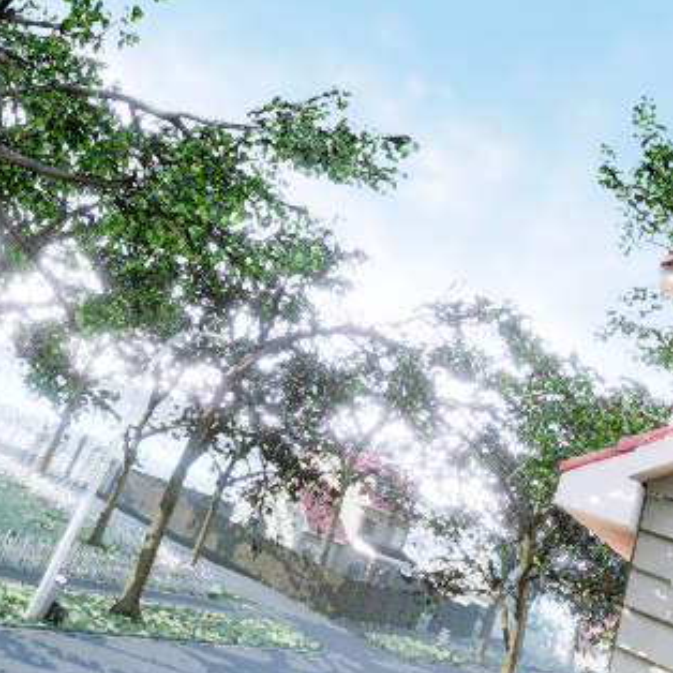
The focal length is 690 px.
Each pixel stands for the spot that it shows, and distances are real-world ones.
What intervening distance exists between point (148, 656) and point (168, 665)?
598 millimetres

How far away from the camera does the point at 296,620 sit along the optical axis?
35920 mm

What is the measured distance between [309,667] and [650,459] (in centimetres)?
2571

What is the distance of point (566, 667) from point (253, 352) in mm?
60094

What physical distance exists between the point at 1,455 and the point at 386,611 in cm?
2535

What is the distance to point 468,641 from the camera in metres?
56.6

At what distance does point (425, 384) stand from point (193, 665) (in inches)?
425

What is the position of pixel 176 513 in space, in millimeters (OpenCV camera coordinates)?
(-10887, 11409, 48777)

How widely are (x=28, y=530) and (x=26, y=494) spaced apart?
27.7ft

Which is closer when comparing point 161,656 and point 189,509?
point 161,656

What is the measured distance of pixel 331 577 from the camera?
41.7 meters

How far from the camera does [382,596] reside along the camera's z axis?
148 ft

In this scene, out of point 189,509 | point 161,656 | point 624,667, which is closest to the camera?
point 624,667

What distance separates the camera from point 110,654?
19729mm

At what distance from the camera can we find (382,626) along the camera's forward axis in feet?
149

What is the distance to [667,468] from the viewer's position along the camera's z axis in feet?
16.0

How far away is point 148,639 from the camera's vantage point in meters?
22.6

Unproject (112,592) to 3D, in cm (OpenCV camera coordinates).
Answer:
(-785, 861, 2551)

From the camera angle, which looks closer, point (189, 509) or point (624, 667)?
point (624, 667)

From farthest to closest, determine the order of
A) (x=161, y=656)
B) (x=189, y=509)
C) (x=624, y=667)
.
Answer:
(x=189, y=509), (x=161, y=656), (x=624, y=667)

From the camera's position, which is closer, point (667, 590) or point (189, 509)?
point (667, 590)

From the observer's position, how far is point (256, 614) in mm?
33070

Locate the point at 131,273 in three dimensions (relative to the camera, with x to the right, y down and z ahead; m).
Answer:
(-5.99, -2.01, 19.88)
